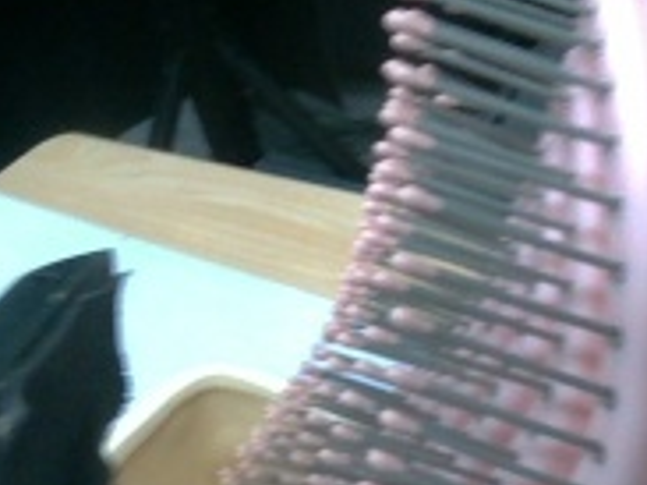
Checking: how far is the spot at pixel (627,8) from my camera right now? Answer in a sentence. Answer: The depth of the spot at pixel (627,8) is 0.06 metres.
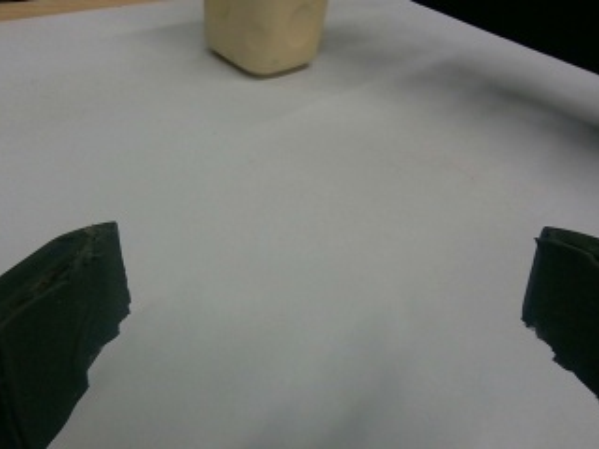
Checking: how far is the spot at pixel (307,274) from my camera right now? Answer in a sentence. Answer: The depth of the spot at pixel (307,274) is 0.20 metres.
